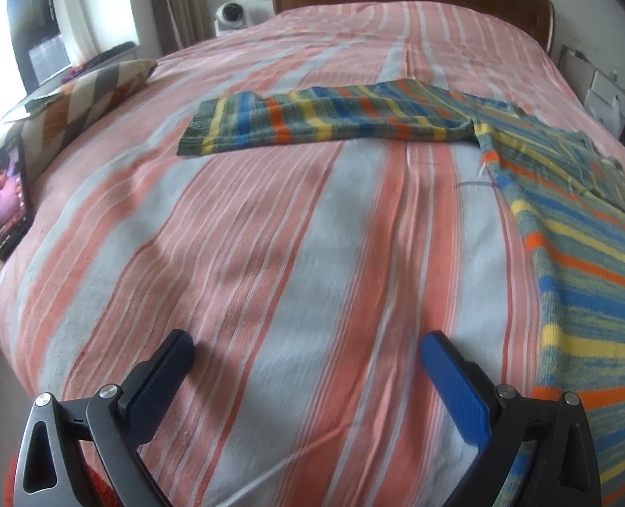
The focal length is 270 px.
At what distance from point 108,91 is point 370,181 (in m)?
0.42

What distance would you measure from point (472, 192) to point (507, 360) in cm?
10.0

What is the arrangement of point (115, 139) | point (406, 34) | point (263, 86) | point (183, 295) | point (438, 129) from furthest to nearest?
point (406, 34) → point (263, 86) → point (115, 139) → point (438, 129) → point (183, 295)

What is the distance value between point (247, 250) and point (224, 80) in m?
0.29

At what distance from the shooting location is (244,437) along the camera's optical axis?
7.8 centimetres

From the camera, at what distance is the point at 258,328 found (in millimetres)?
100

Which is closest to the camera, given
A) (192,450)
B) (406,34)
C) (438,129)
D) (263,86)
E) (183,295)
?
(192,450)

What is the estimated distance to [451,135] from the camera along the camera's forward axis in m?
0.18

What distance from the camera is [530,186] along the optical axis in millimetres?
142

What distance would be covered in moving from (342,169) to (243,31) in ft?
3.19

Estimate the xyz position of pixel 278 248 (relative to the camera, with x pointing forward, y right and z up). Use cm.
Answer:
(12.0, -1.5, 0.2)

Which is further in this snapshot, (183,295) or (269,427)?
(183,295)

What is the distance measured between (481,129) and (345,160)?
0.11m

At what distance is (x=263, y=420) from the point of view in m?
0.08

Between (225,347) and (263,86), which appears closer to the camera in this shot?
(225,347)

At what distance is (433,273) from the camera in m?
0.11

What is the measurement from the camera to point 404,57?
369 mm

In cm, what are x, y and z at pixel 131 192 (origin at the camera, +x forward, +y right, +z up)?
(15.0, -12.1, 4.1)

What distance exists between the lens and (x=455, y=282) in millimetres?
108

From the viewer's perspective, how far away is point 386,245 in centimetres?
12.0

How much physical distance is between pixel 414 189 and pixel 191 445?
16.2cm

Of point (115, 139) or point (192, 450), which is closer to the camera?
point (192, 450)

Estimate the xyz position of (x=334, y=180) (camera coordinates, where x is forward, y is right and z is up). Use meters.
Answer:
(0.147, 0.012, 0.041)
